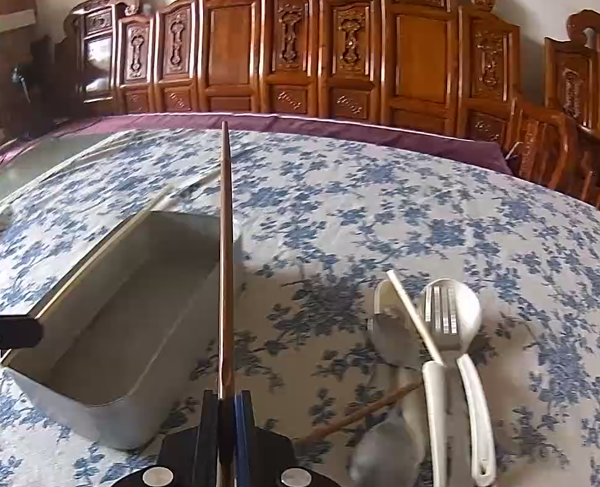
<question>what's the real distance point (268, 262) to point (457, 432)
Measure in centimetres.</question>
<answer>~23.0 cm</answer>
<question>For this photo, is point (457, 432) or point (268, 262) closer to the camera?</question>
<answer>point (457, 432)</answer>
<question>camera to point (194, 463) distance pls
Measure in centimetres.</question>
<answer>~7.6 cm</answer>
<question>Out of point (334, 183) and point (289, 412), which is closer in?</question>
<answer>point (289, 412)</answer>
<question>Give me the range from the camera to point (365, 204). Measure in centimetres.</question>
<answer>~47.8 cm</answer>
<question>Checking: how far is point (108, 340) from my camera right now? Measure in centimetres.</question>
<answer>~27.1 cm</answer>
